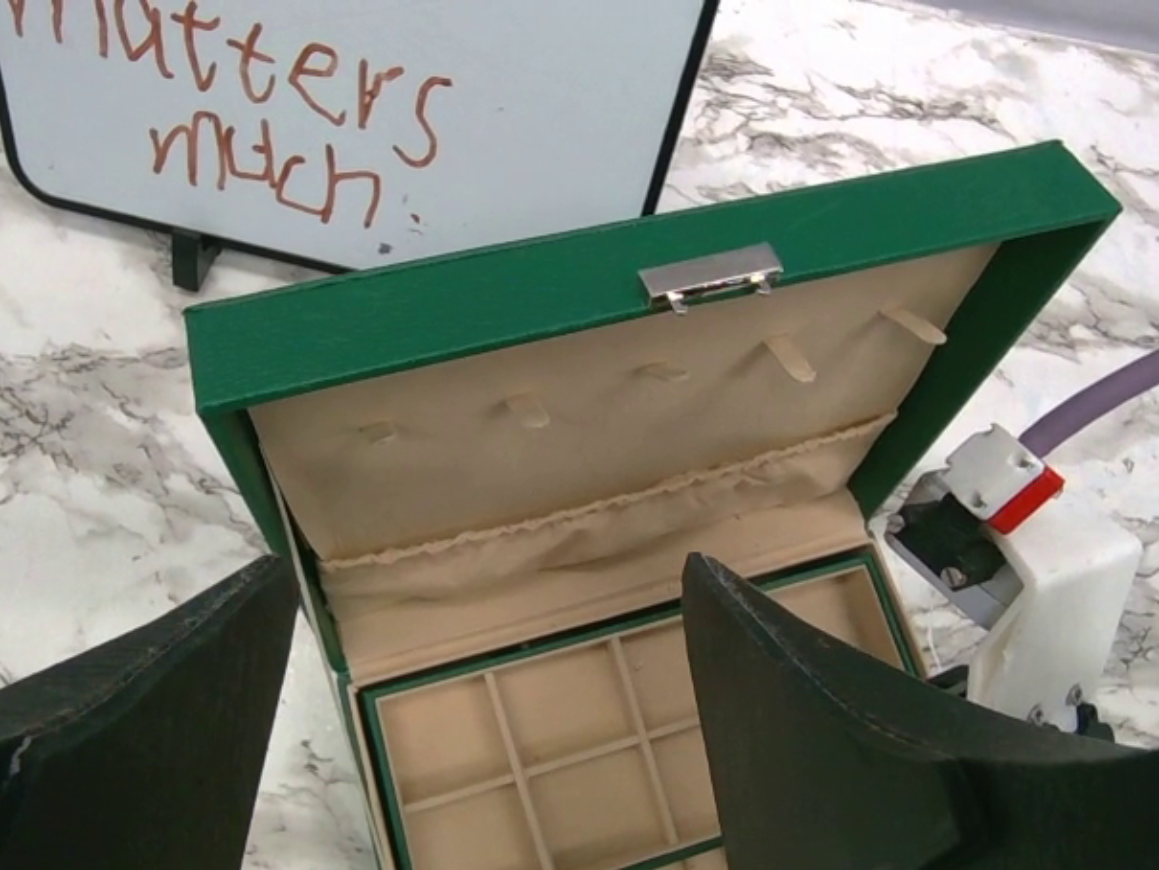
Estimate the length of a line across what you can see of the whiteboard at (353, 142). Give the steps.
True size ≈ 30.4 cm
Edge pixels: (6, 142), (671, 142)
Apparent size = 671 - 6 = 665 px
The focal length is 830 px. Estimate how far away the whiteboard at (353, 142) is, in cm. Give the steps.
Depth = focal length · true size / apparent size = 830 · 30.4 / 665 = 37.9 cm
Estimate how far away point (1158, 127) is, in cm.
51.4
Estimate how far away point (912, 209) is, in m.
0.20
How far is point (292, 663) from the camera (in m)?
0.36
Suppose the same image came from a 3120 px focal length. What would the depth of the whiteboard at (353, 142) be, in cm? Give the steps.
Depth = focal length · true size / apparent size = 3120 · 30.4 / 665 = 142.6 cm
